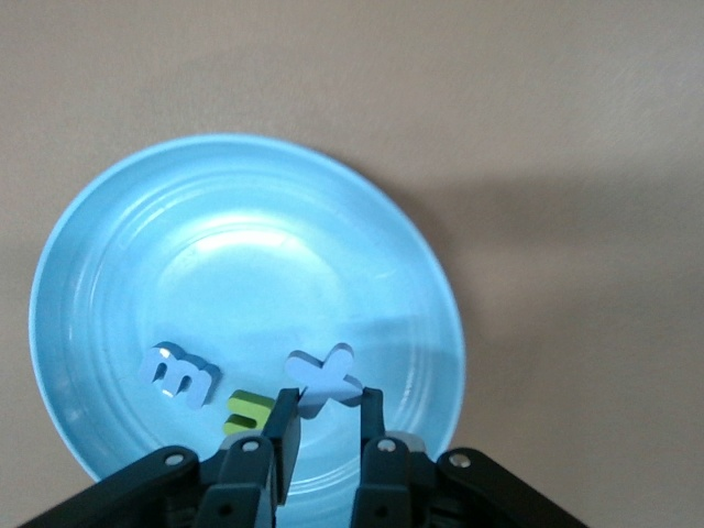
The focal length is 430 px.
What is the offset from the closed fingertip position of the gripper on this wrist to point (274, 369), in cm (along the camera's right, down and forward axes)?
(-3.0, -1.3, 4.5)

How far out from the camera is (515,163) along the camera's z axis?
7.28 inches

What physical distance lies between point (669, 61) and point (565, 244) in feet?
0.271

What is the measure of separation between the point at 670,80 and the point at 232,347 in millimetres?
225

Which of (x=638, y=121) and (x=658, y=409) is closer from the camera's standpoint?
(x=638, y=121)

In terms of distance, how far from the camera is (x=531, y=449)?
0.690 feet

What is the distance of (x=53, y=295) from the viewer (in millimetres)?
197

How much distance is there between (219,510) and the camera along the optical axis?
3.35 inches

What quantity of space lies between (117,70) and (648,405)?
29.3 cm

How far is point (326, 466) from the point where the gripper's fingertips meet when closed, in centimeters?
6.3

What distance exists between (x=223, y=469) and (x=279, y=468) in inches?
0.91

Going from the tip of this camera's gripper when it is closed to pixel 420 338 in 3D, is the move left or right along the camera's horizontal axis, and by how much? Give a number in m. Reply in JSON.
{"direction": "right", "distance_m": 0.040}

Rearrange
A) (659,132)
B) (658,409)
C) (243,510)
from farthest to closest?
(658,409) → (659,132) → (243,510)

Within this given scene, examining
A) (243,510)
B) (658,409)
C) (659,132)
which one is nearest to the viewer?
(243,510)

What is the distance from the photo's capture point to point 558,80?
0.177 metres

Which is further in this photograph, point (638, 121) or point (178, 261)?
point (178, 261)

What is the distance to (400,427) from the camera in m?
0.202

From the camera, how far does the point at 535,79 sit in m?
0.178

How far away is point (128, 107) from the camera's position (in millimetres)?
197

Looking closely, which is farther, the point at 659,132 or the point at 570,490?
the point at 570,490

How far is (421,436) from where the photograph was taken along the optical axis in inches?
7.68

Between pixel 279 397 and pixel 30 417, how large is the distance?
180 millimetres

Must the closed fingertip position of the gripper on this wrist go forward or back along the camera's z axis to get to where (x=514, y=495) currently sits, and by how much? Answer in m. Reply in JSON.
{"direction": "back", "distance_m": 0.068}

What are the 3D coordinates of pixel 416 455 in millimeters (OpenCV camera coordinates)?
(18, 56, 127)

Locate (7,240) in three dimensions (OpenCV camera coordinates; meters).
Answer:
(-0.179, -0.015, 0.217)

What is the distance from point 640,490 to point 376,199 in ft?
0.636

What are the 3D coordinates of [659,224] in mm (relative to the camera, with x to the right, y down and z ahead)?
(132, -19, 184)
